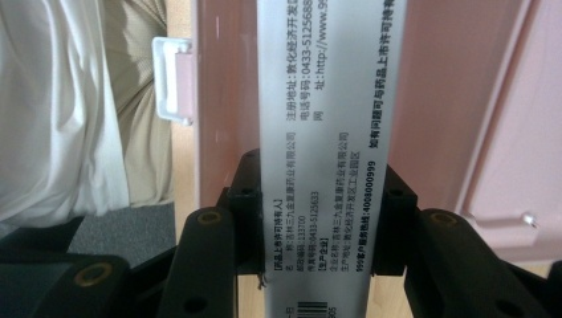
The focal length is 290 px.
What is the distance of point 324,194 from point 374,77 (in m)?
0.029

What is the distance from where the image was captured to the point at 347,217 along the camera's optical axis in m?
0.073

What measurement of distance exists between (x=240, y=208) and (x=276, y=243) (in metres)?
0.013

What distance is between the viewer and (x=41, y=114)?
263 mm

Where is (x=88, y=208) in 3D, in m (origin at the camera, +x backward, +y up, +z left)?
(-0.358, -0.063, 0.241)

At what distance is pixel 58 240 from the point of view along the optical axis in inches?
15.41

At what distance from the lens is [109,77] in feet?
0.924

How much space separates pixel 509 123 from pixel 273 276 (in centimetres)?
22.1

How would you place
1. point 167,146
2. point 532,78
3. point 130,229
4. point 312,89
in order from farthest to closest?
point 130,229, point 167,146, point 532,78, point 312,89

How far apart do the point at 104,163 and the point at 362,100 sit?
12.83 inches

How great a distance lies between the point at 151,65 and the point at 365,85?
0.970ft

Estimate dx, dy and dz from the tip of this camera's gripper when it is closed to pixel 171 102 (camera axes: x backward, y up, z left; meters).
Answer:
(-0.037, 0.036, 0.066)

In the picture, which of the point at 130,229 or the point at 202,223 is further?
the point at 130,229

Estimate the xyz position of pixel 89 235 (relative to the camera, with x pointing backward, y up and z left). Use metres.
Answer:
(-1.057, -0.283, 0.706)

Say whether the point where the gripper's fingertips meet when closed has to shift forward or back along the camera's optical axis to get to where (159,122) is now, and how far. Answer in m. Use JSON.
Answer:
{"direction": "forward", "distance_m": 0.205}

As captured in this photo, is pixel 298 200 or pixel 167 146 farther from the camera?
pixel 167 146

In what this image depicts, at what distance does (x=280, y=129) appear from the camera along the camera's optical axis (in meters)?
0.066

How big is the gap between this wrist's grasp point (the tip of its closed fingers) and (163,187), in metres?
0.281

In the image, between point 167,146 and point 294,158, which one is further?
point 167,146

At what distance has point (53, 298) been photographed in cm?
5.0

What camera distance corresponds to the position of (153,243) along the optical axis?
1067 millimetres

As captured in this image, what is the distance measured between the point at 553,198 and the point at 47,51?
1.456 ft

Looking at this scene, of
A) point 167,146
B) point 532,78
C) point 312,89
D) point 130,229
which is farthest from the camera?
point 130,229

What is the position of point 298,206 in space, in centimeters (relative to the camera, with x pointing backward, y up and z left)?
(-7.3, -1.2, -0.5)

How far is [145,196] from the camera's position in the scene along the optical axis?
1.153 feet

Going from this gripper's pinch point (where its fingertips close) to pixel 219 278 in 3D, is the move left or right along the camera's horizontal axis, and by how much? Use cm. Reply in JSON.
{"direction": "left", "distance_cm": 2.0}

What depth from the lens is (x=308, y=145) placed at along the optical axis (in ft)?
0.219
